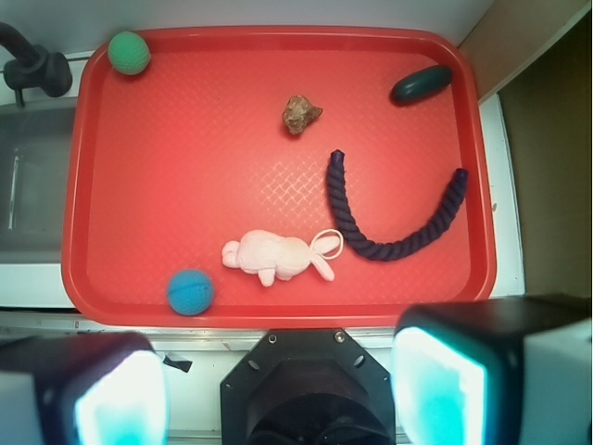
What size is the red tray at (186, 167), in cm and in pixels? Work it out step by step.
Actual span ≈ 40.7 cm
Opposite edges: (69, 178), (486, 178)
Span in pixels = 486 − 69 = 417 px
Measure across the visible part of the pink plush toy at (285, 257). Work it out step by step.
Actual span ≈ 10.2 cm
Opposite edges: (222, 259), (334, 257)
Span in pixels = √((334 − 222)² + (259 − 257)²) = 112 px
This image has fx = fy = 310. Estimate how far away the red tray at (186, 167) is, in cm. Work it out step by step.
Depth = focal length × actual span ÷ span in pixels = 310 × 40.7 ÷ 417 = 30.3 cm
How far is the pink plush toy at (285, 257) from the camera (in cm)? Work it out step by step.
Depth = focal length × actual span ÷ span in pixels = 310 × 10.2 ÷ 112 = 28.2 cm
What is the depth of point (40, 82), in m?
0.279
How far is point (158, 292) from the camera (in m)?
0.284
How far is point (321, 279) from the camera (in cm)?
29.0
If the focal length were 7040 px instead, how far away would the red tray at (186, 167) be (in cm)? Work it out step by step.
Depth = focal length × actual span ÷ span in pixels = 7040 × 40.7 ÷ 417 = 687.1 cm
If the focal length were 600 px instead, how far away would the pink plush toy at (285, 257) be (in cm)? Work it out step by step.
Depth = focal length × actual span ÷ span in pixels = 600 × 10.2 ÷ 112 = 54.6 cm
